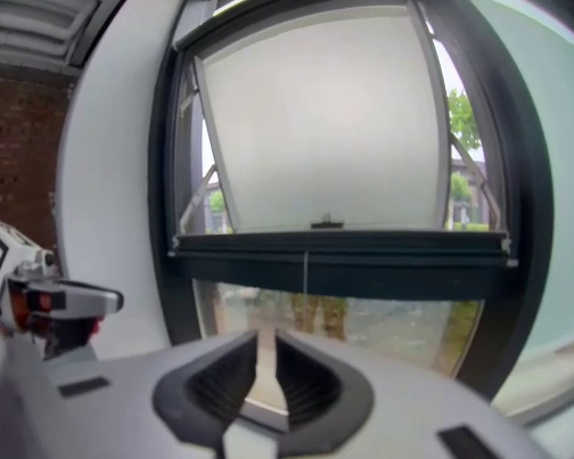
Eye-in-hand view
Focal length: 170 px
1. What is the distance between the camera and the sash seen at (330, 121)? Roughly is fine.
0.51 meters
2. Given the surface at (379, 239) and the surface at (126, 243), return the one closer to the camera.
the surface at (379, 239)
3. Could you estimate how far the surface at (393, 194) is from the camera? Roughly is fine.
0.53 meters
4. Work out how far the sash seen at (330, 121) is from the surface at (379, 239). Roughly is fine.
0.43 meters
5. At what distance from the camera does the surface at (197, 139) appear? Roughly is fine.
0.59 meters
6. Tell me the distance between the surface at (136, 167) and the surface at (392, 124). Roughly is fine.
0.79 meters
